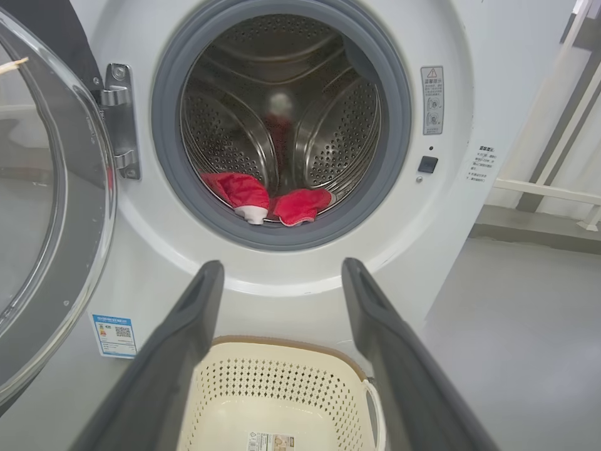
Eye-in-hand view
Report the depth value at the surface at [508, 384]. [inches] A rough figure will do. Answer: 29 in
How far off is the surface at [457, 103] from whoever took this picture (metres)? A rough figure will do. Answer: 0.39 m
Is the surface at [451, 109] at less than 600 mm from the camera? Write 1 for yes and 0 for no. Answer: 1
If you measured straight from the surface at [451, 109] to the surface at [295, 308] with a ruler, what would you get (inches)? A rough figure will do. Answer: 15 in
